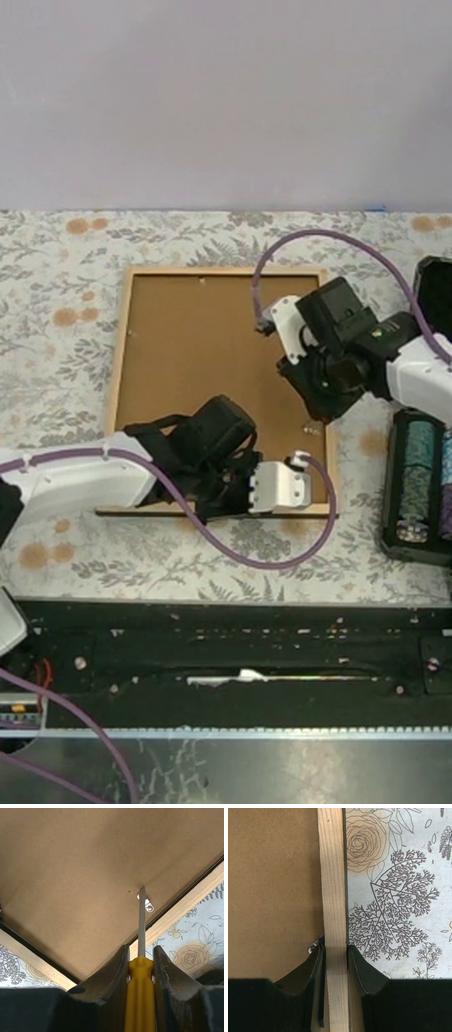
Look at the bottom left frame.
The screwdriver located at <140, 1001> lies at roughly 0.10 meters from the camera.
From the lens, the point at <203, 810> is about 0.18 meters away.
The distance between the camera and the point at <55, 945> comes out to 0.25 meters.
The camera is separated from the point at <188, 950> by 0.24 meters.
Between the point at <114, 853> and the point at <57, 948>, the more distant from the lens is the point at <57, 948>.
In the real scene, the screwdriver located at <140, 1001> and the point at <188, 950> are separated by 0.16 meters, point to point.
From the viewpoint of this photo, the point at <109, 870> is 0.21 meters away.
